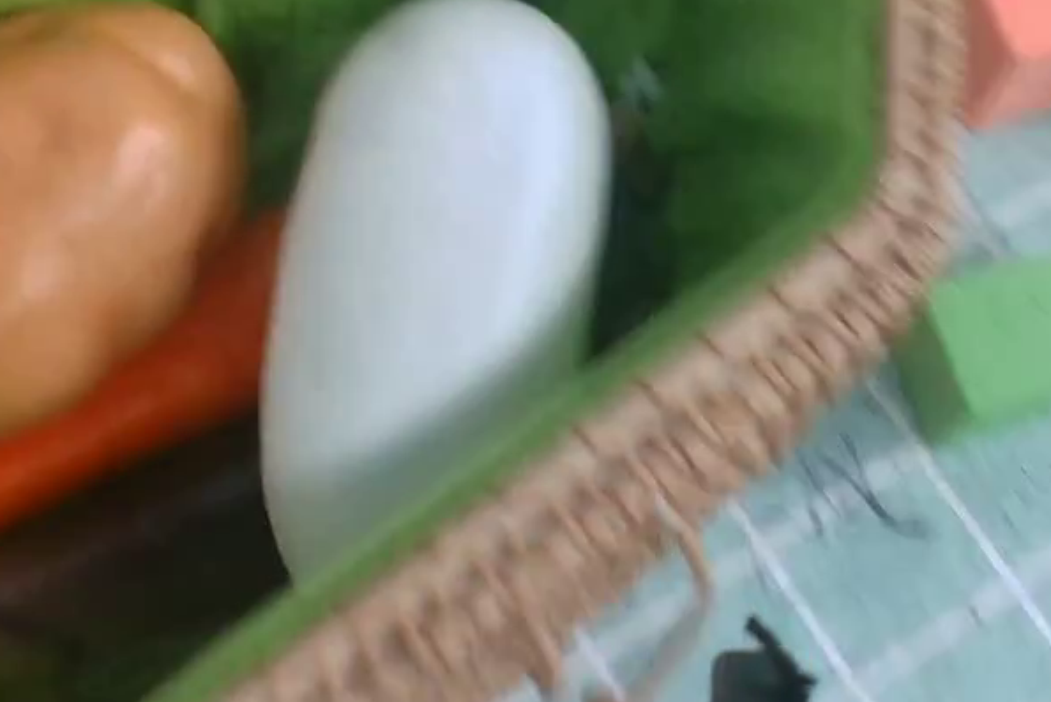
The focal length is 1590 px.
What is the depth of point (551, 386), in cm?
26.8
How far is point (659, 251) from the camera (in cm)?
35.6
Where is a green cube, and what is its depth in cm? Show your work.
Location: (998, 359)
Endpoints: (966, 273), (1019, 421)
Size in the image = sqrt((1019 - 966)**2 + (421 - 273)**2) = 157 px
Actual size ~ 3.7 cm
Depth = focal length * actual size / size in the image = 1590 * 3.7 / 157 = 37.5 cm
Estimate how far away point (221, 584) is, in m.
0.309
